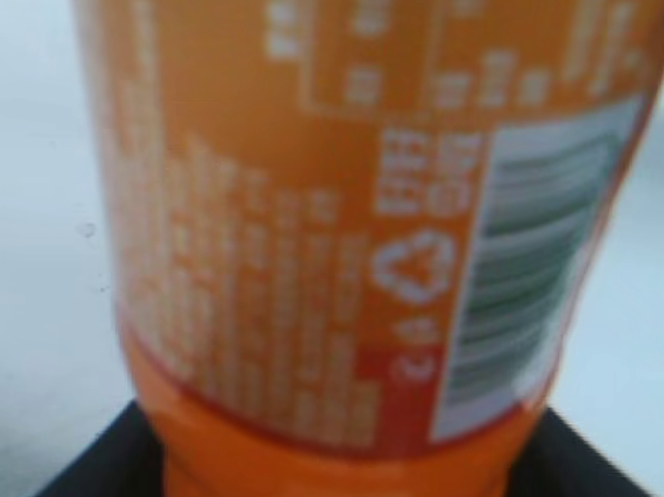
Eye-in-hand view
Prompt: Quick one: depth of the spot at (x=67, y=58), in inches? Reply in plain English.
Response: The distance from the camera to the spot at (x=67, y=58) is 13.2 inches.

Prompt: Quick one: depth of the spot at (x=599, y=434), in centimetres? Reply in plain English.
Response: The estimated depth of the spot at (x=599, y=434) from the camera is 21.2 centimetres.

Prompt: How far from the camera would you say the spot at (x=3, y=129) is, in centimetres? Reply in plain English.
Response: Along the camera's viewing axis, the spot at (x=3, y=129) is 29.0 centimetres out.

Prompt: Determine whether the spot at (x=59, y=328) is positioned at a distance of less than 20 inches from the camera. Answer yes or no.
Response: yes

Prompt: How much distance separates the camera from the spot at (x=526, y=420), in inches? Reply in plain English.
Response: From the lens, the spot at (x=526, y=420) is about 4.1 inches away.

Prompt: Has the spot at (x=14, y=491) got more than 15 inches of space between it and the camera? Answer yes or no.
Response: no

